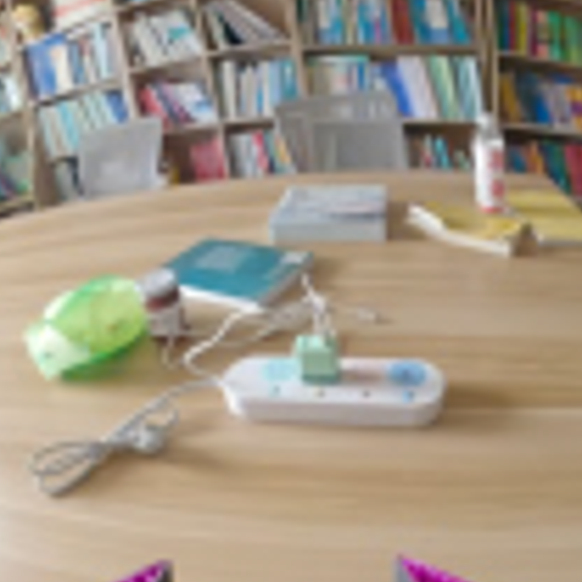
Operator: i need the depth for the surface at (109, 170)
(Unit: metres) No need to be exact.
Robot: The surface at (109, 170) sits about 2.21 m away.
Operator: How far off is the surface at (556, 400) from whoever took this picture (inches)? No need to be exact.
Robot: It's 19 in away.
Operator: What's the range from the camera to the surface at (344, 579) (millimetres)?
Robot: The depth is 331 mm.
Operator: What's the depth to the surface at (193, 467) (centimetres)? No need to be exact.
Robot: Maybe 45 cm.
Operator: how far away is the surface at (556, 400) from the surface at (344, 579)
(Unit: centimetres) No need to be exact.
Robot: Close to 31 cm.
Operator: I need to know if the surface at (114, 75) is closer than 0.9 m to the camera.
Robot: nope
